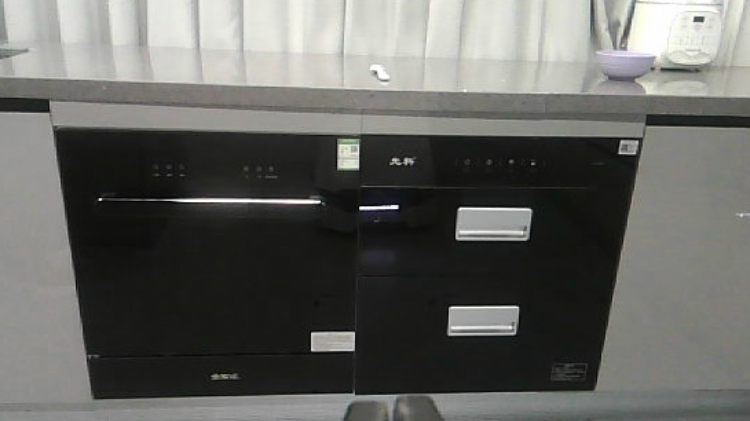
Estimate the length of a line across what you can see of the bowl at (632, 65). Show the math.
Physical size ≈ 10.8 cm
Endpoints: (600, 65), (651, 65)
Size in the image = 651 − 600 = 51 px
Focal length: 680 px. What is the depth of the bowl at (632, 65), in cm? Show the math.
Distance = focal length × physical size ÷ size in the image = 680 × 10.8 ÷ 51 = 144.0 cm
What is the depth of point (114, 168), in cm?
132.4
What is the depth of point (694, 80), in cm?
160.0
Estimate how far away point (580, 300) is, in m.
1.56
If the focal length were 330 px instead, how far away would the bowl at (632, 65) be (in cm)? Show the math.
Distance = focal length × physical size ÷ size in the image = 330 × 10.8 ÷ 51 = 69.9 cm
